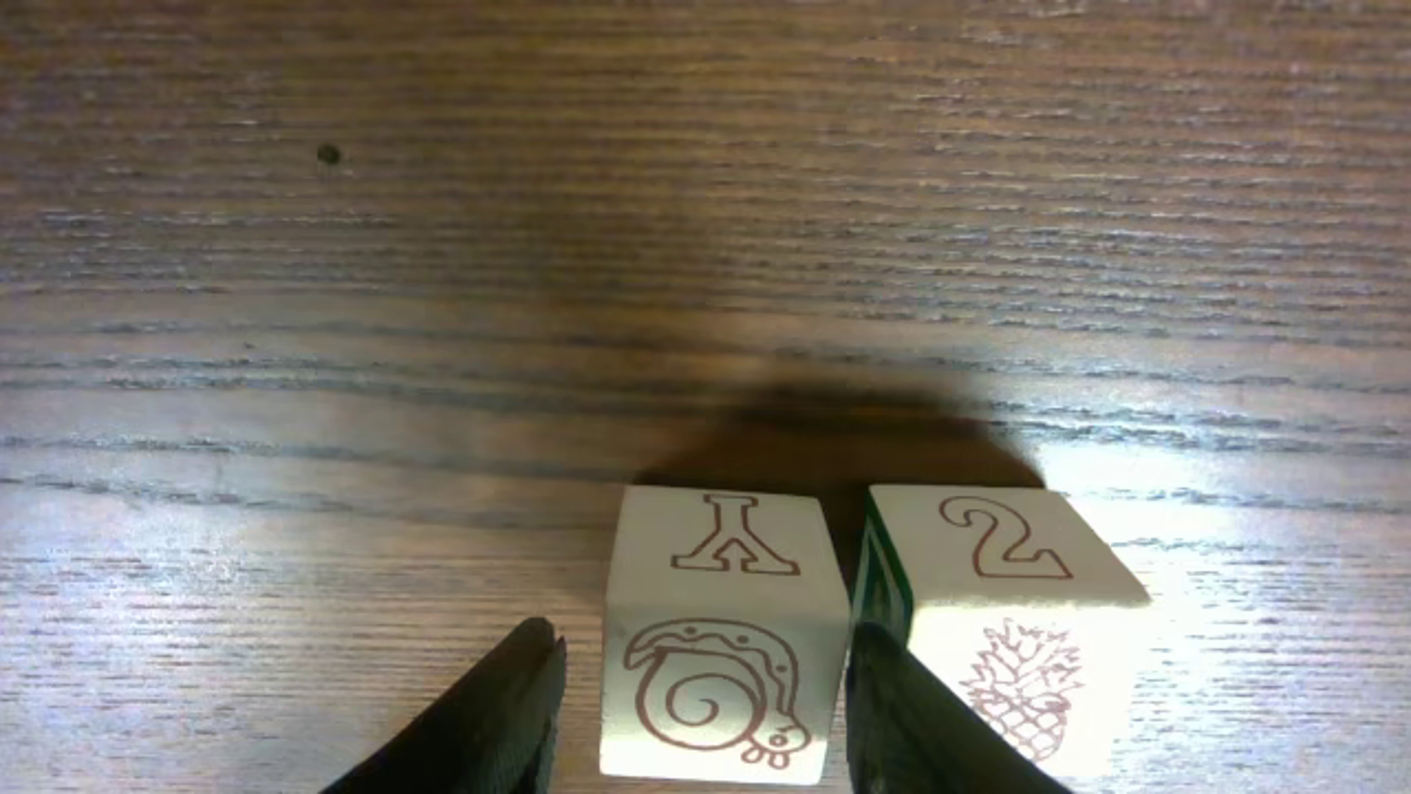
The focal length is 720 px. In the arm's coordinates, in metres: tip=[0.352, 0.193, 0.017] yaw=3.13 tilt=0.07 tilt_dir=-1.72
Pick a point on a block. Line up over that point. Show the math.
Block: at (728, 594)
Going straight down, the gripper lands at: (697, 657)
Offset right in the picture ≈ 0.003 m
Offset up in the picture ≈ 0.012 m
Picture right, in the arm's axes = (cos(yaw), sin(yaw)) = (cos(3.13), sin(3.13)) = (-1.000, 0.012)
Picture up, in the arm's axes = (-sin(yaw), cos(yaw)) = (-0.012, -1.000)
Move = offset right · picture right + offset up · picture up = 0.003 · (-1.000, 0.012) + 0.012 · (-0.012, -1.000) = (-0.003, -0.012) m
Target = tip + move = (0.352, 0.193) + (-0.003, -0.012) = (0.349, 0.181) m
Distance to move = √((-0.003)² + (-0.012)²) = 0.012 m
Lined up before moving (within 0.02 m)? 0.012 < 0.02, so yes
